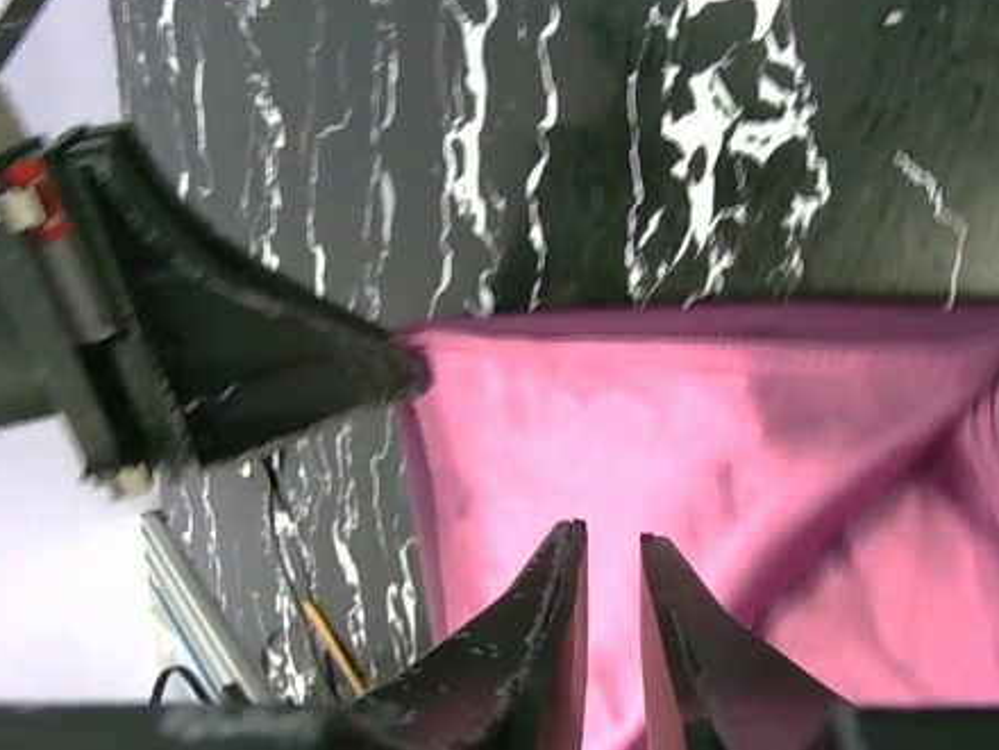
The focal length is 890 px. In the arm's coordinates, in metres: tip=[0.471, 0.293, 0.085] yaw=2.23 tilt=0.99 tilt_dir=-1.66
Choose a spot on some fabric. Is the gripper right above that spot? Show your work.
Fabric: at (886, 480)
Where the gripper would land: (833, 469)
Gap right in the image ≈ 0.011 m
Gap up in the image ≈ -0.001 m
Image right, in the arm's axes = (cos(yaw), sin(yaw)) = (cos(2.23), sin(2.23)) = (-0.612, 0.790)
Image up, in the arm's axes = (-sin(yaw), cos(yaw)) = (-0.790, -0.612)
Move = gap right · image right + gap up · image up = 0.011 · (-0.612, 0.790) + (-0.001) · (-0.790, -0.612) = (-0.006, 0.009) m
Goal = tip + move = (0.471, 0.293) + (-0.006, 0.009) = (0.465, 0.302) m
Length of the move = √((-0.006)² + 0.009²) = 0.011 m
Lined up (within 0.02 m)? 0.011 < 0.02, so yes
